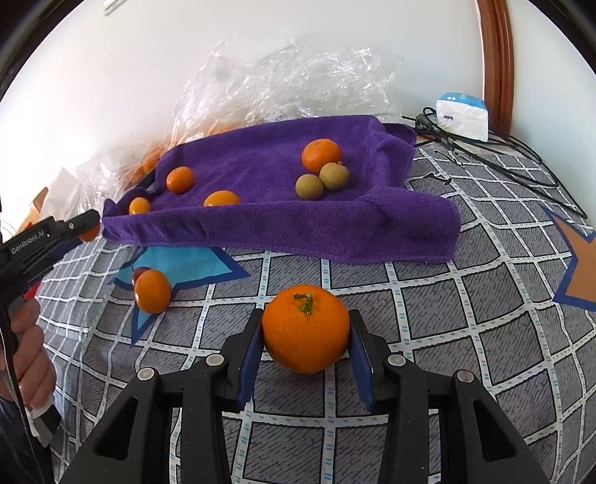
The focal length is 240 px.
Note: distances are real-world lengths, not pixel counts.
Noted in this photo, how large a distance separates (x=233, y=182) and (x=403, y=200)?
0.653 ft

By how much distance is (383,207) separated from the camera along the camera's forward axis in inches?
5.31

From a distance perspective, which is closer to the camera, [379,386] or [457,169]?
[379,386]

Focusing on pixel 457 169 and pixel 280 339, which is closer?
pixel 280 339

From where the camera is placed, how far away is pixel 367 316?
12.5 centimetres

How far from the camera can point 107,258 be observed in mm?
232

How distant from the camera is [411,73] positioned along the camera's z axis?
346mm

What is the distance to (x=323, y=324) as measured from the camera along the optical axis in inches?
3.66

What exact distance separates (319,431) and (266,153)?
31.4cm

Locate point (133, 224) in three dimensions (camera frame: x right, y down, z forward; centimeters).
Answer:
(-17.5, -2.1, 20.8)

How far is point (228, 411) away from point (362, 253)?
120mm

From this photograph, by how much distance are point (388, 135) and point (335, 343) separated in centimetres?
19.4

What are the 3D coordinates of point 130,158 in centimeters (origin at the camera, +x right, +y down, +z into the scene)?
(-34.0, -17.4, 37.0)

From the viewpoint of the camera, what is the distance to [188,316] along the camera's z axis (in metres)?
0.150

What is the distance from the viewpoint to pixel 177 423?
9.1 centimetres

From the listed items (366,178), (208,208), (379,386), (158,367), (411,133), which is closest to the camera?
(379,386)

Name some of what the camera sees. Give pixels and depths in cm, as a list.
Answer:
- checked tabletop (473,301): 11.0 cm
- bigger stemmed orange (306,327): 9.2 cm

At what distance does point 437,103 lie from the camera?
0.908 ft
